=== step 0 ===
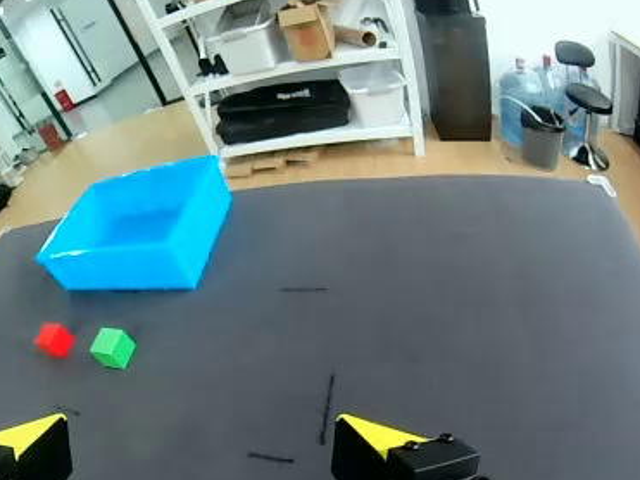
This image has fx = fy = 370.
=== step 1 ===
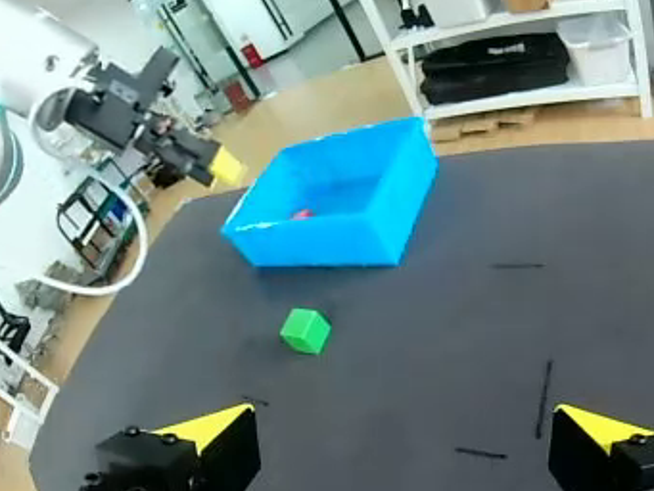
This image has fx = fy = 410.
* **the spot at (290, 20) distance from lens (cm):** 369.4
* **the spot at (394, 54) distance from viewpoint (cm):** 174.9
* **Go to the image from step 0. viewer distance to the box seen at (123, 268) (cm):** 36.2
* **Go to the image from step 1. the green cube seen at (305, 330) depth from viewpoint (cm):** 36.3
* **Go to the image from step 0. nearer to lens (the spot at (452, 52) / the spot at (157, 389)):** spot at (157, 389)
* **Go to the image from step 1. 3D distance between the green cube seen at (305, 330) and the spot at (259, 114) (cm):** 391.5
